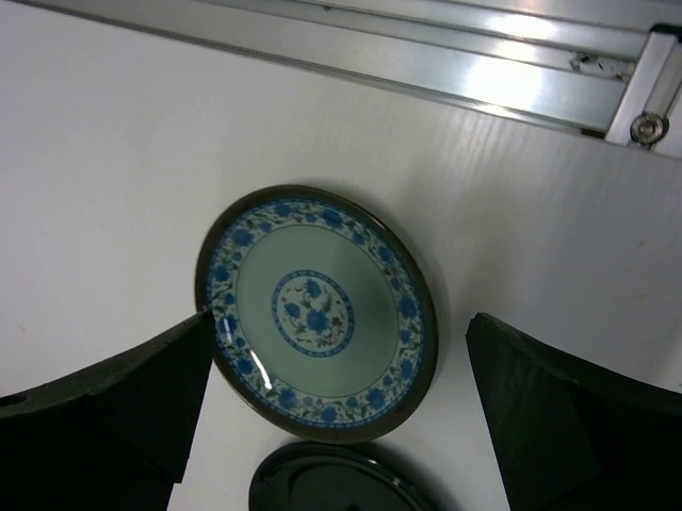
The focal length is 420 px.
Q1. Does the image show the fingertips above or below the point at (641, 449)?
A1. Above.

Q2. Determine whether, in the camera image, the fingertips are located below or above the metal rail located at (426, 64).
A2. Below.

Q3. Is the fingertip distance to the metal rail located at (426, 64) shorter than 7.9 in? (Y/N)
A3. Y.

